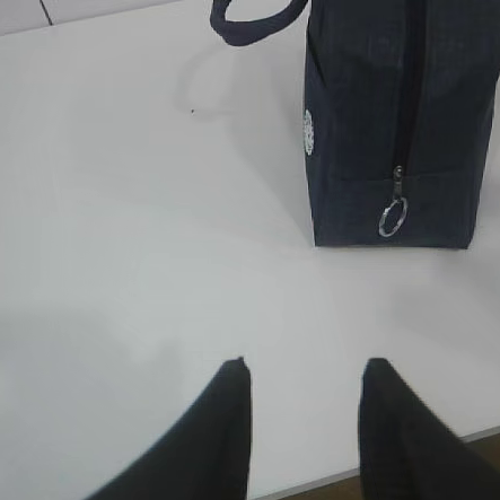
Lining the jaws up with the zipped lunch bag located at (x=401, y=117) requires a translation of 6.6 centimeters right and 2.7 centimeters up.
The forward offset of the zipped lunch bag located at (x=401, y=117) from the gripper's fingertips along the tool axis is 27.5 centimeters.
